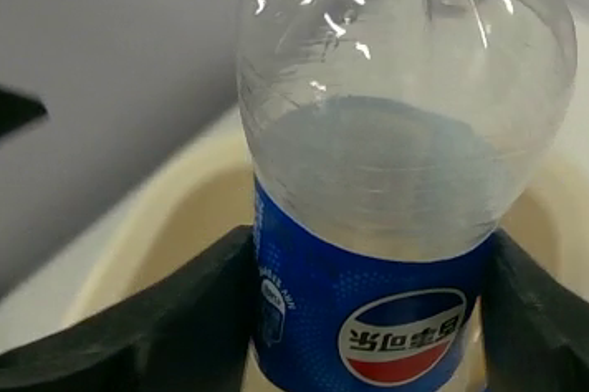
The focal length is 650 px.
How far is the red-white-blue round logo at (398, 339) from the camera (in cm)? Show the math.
Actual size ~ 2.6 cm
Opposite edges: (339, 353), (462, 325)
Size in pixels = sqrt((462 - 339)**2 + (353 - 325)**2) = 126 px
Depth = focal length * actual size / size in pixels = 650 * 2.6 / 126 = 13.4 cm
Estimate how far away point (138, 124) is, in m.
0.710
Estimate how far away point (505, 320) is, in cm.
11.2
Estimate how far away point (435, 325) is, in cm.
12.7
